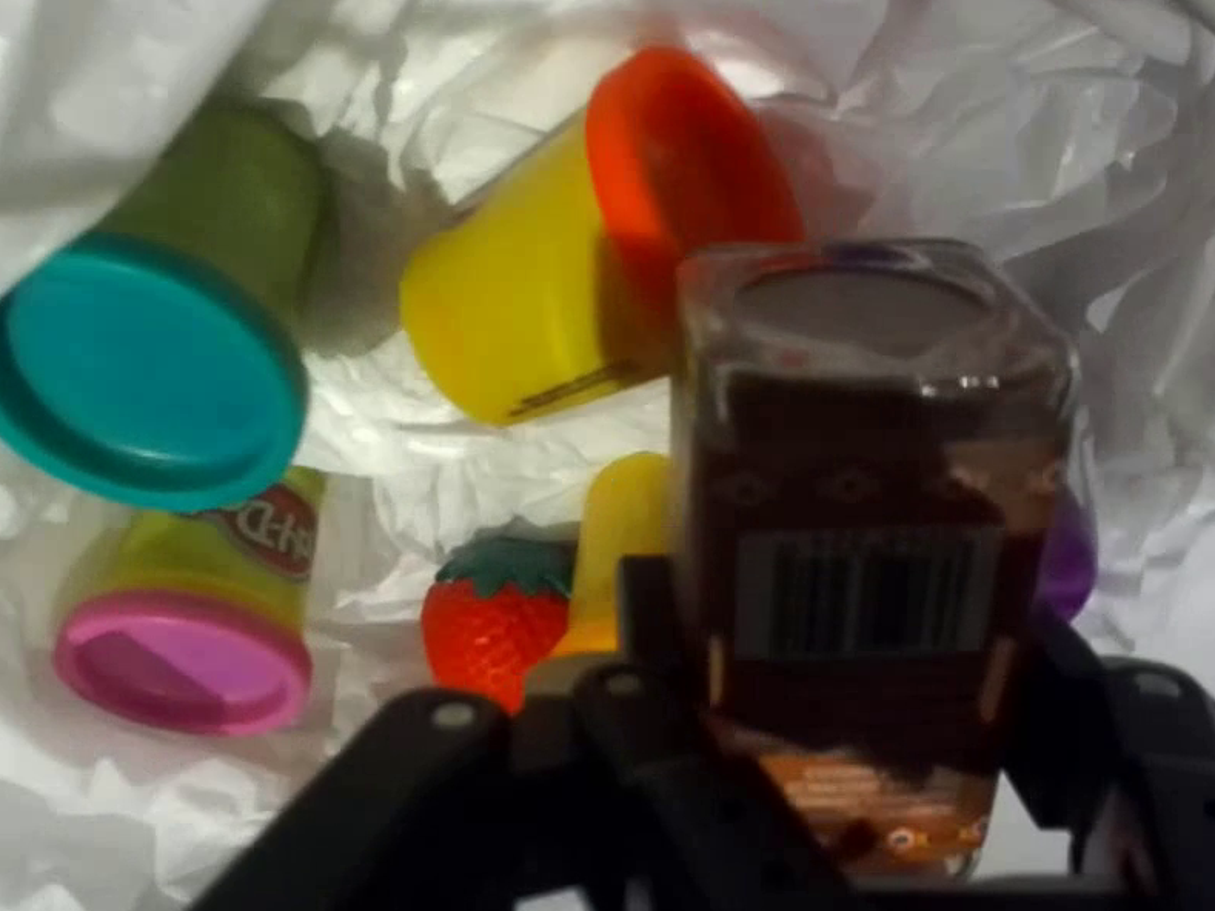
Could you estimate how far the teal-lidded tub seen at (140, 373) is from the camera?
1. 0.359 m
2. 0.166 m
2.

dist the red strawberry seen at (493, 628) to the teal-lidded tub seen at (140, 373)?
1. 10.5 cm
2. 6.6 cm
1.

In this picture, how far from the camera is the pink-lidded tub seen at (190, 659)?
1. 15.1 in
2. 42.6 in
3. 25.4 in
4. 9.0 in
4.

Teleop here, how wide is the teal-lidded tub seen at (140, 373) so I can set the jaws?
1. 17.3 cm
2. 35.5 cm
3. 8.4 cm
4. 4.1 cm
4.

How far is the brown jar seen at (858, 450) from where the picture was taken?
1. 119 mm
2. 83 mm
1.

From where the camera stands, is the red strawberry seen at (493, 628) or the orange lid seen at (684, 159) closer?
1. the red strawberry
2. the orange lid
2.

